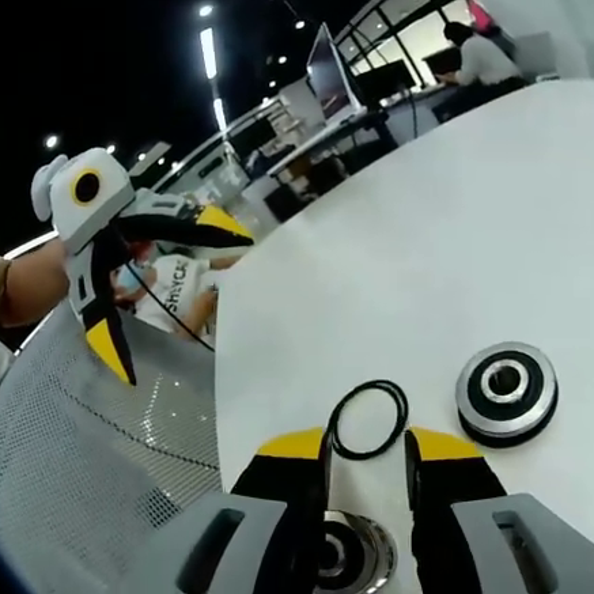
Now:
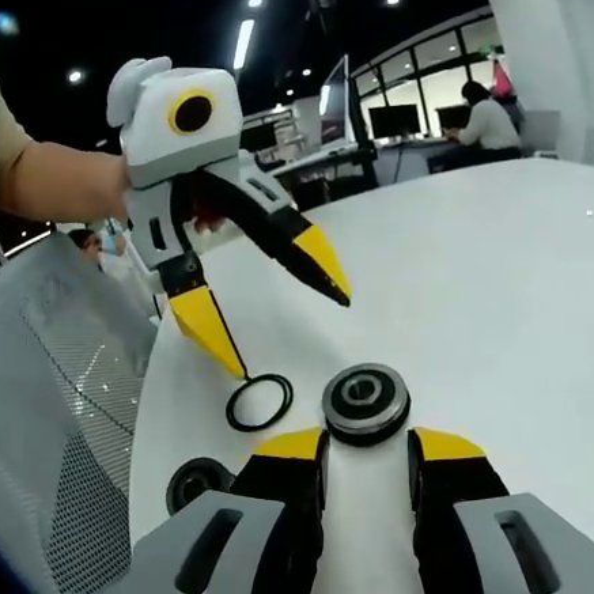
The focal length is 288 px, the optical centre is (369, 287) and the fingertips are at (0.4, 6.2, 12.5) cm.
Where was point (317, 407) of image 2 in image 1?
[443, 409]
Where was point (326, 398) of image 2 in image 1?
[462, 397]
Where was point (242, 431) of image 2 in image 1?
[358, 460]
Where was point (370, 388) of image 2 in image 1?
[515, 376]
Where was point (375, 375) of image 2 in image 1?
[514, 359]
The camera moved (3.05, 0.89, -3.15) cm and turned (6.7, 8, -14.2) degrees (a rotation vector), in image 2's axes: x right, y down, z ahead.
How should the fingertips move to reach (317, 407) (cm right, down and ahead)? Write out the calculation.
In image 1: (443, 409)
Lens distortion: too large to triangulate
Estimated depth ≈ 15.2 cm
Right of the camera ≈ -2.9 cm
Down from the camera ≈ 6.8 cm
From the fingertips = (right, down, depth) − fingertips = (-2.9, 6.8, 15.2) − (0.4, 6.2, 12.5) = (-3.3, 0.6, 2.7) cm
Between the fingers? no
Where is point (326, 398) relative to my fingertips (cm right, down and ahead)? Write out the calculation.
In image 1: (462, 397)
Lens distortion: too large to triangulate
Estimated depth ≈ 13.4 cm
Right of the camera ≈ -2.1 cm
Down from the camera ≈ 5.5 cm
From the fingertips = (right, down, depth) − fingertips = (-2.1, 5.5, 13.4) − (0.4, 6.2, 12.5) = (-2.5, -0.7, 0.9) cm
Between the fingers? maybe
